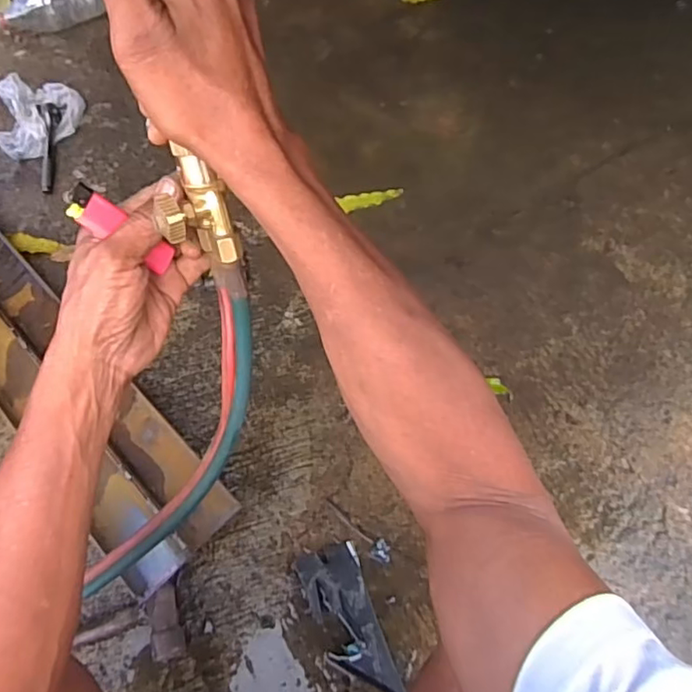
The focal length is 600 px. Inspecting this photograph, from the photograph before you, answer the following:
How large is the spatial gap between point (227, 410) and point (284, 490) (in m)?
0.351

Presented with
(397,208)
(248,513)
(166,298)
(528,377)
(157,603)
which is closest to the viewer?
(166,298)

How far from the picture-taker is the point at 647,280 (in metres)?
0.929

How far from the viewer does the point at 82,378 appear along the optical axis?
0.365m

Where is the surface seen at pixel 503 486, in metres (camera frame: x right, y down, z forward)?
(0.089, 0.080, 0.342)

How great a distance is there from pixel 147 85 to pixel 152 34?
23 mm

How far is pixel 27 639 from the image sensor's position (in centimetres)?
33.4

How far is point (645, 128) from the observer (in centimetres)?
109.2

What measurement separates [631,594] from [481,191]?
0.645 meters

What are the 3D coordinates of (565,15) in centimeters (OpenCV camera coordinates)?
(47.1, -71.1, 129.4)

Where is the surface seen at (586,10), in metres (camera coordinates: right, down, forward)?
(0.522, -0.731, 1.311)

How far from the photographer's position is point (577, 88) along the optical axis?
117.1 cm

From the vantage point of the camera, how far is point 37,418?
35.5 centimetres

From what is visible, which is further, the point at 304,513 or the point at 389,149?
the point at 389,149

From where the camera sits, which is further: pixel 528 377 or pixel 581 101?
pixel 581 101

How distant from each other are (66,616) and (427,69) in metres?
1.120

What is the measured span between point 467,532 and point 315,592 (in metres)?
0.425

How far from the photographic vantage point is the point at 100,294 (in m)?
0.353

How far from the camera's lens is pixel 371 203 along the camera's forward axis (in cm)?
100.9

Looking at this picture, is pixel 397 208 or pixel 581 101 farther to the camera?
pixel 581 101

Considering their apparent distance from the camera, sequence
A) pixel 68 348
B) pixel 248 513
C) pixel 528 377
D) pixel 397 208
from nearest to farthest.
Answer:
pixel 68 348
pixel 248 513
pixel 528 377
pixel 397 208

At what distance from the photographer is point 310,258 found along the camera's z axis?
319 mm

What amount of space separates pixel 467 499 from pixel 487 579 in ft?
0.155
